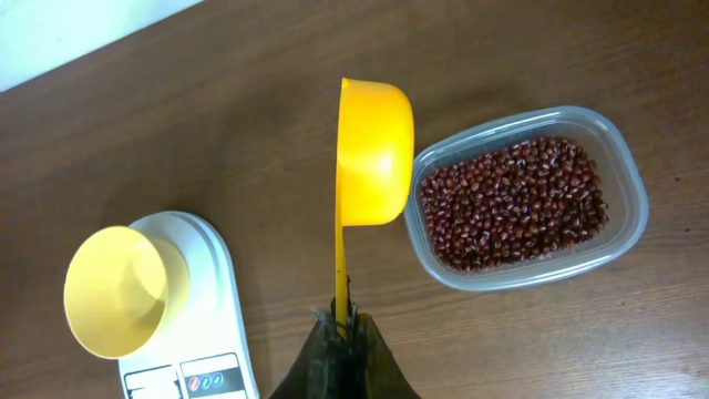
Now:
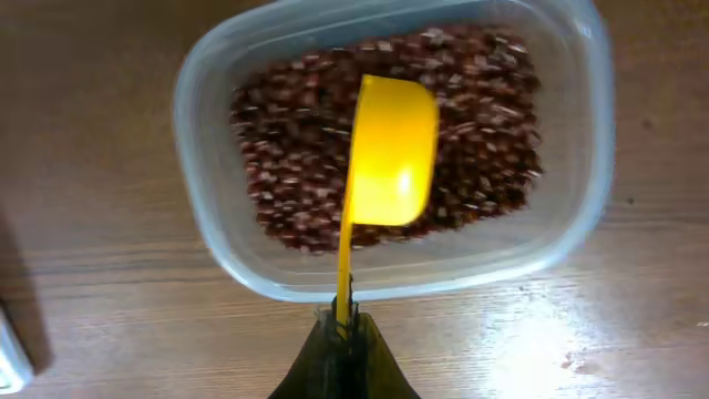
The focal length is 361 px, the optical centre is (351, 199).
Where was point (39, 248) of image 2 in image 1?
[276, 302]
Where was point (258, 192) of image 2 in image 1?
[436, 237]
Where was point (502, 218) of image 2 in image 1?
[591, 240]
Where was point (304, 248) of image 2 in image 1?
[467, 268]
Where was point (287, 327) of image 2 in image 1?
[448, 349]
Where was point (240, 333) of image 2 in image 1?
[413, 356]
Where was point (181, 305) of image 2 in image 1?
hidden
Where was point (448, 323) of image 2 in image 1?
[572, 336]
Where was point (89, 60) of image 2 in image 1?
[319, 184]
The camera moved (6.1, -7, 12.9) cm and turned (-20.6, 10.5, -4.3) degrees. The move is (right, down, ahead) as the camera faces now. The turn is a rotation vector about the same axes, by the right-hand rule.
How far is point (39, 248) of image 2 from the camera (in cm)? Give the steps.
Match in image 1: (276, 302)
Lens distortion: small
Without the rotation = (276, 302) rotated by (20.6, -10.5, 4.3) degrees = (204, 163)
Shift in x = 204 - 39 = 165 px
Pixels from centre = 204 - 351 = -147 px
Depth = (focal length * move right - pixels from centre * move ahead) / shift = (361 * 6.1 - (-147) * 12.9) / 165 = (2202.1 - (-1896.3)) / 165 = 4098.4 / 165 = 24.8 cm
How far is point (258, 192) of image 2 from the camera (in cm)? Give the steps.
Match in image 1: (436, 237)
Lens distortion: small
Without the rotation = (436, 237) rotated by (20.6, -10.5, 4.3) degrees = (371, 109)
Shift in x = 371 - 258 = 113 px
Pixels from centre = 371 - 351 = 20 px
Depth = (focal length * move right - pixels from centre * move ahead) / shift = (361 * 6.1 - 20 * 12.9) / 113 = (2202.1 - 258) / 113 = 1944.1 / 113 = 17.2 cm
